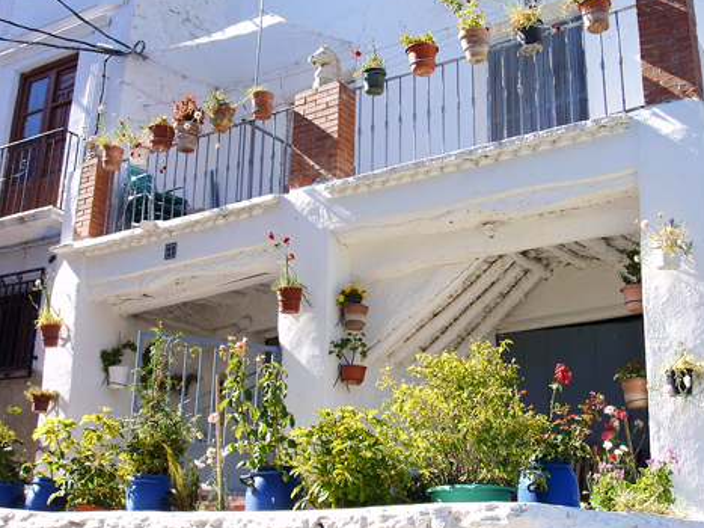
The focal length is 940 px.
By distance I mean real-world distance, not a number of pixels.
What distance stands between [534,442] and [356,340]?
2.80 meters

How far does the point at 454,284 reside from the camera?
8537 mm

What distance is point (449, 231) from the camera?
846 centimetres

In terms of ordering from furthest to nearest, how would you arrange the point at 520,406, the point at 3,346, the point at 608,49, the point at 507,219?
the point at 3,346 > the point at 608,49 > the point at 507,219 > the point at 520,406

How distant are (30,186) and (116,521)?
780 centimetres

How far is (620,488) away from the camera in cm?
619

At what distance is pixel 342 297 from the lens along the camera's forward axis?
8.53m

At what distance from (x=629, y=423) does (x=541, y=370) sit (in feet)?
4.19

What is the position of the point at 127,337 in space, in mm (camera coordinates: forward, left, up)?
(10733, 2524, -822)

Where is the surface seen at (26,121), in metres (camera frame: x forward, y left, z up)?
(13.59, 4.63, 2.03)

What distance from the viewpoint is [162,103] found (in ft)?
41.5

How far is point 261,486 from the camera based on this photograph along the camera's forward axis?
20.0ft

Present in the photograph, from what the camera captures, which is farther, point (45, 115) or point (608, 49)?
point (45, 115)

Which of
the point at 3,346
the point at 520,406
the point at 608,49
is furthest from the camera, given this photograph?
the point at 3,346

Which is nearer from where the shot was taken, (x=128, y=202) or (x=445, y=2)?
(x=445, y=2)

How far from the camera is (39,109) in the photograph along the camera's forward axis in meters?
13.4

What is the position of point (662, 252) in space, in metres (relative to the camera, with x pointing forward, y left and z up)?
(6.74, -2.24, 0.08)

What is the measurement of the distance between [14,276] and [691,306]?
27.6 ft

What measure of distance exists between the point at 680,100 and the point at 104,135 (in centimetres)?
641

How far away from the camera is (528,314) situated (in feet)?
32.6

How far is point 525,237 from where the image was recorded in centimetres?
809

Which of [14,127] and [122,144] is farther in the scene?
[14,127]

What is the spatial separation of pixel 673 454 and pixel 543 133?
2720 mm
